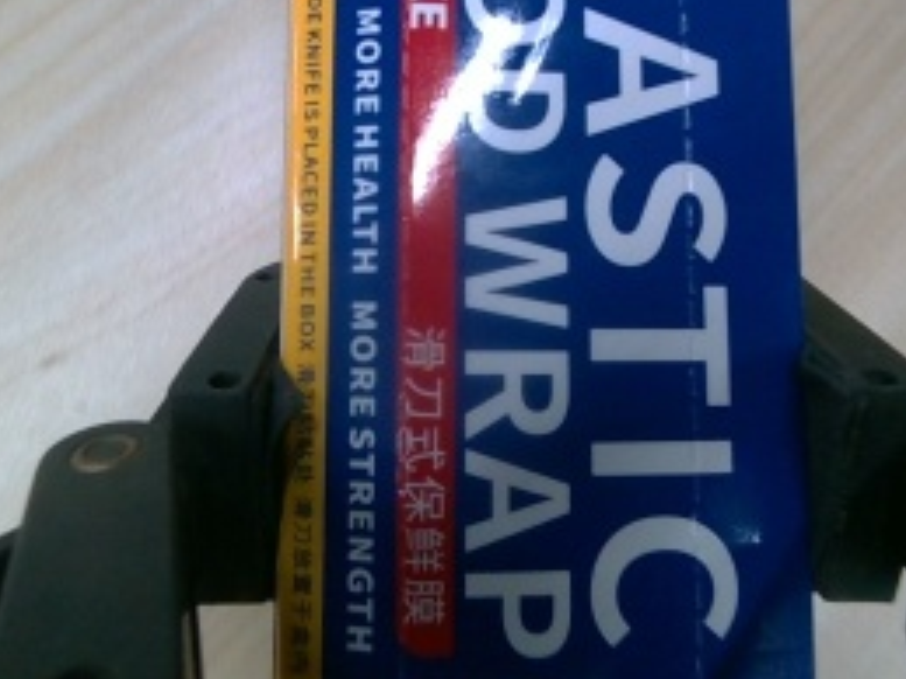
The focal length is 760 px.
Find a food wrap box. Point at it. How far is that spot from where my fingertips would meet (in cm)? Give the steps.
Where the fingertips would meet: at (505, 313), depth ≈ 11.4 cm
Food wrap box: at (547, 516), depth ≈ 7.7 cm
Ahead = object depth - fingertip depth = 7.7 - 11.4 = -3.7 cm
Right of the fingertips ≈ 0.1 cm
Down from the fingertips ≈ 1.8 cm
Straight-line distance = √(ahead² + right² + down²) = √((-3.7)² + 0.1² + 1.8²) = 4.1 cm
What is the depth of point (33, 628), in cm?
4.9
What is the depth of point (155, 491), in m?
0.062
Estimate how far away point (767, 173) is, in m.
0.084
